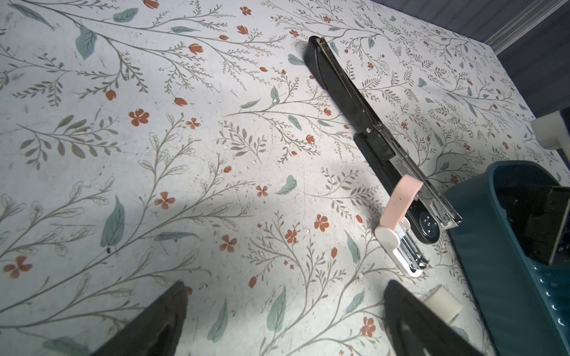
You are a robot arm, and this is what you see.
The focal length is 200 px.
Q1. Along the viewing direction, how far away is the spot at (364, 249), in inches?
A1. 8.3 inches or so.

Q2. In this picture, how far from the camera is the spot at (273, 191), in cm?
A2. 20.2 centimeters from the camera.

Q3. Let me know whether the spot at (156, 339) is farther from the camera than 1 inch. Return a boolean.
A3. true

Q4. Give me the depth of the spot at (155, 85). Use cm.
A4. 20.1 centimeters from the camera.

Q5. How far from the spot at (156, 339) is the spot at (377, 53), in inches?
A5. Roughly 17.6 inches in a straight line.

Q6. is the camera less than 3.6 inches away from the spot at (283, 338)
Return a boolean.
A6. false

